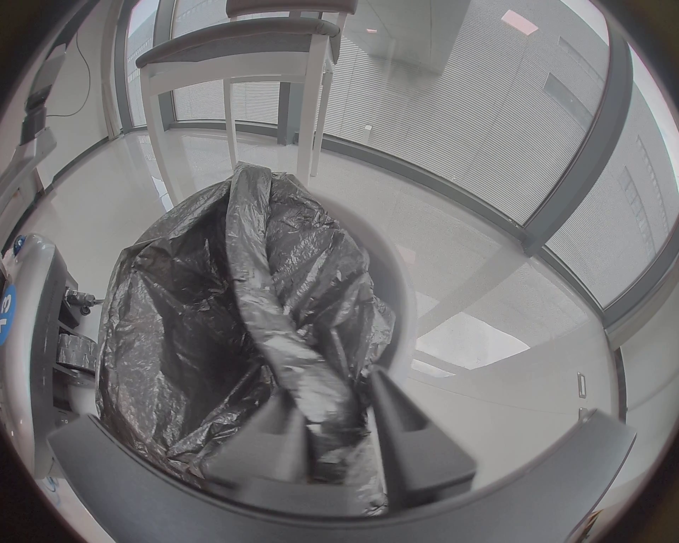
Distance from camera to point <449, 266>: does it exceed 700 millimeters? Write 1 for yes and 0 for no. 0
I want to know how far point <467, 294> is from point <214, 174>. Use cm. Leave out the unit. 100.4
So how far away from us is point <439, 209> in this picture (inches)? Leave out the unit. 28.9
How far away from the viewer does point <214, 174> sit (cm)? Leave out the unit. 60.5
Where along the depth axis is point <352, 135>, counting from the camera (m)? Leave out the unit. 0.849
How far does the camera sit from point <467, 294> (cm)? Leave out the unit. 45.8
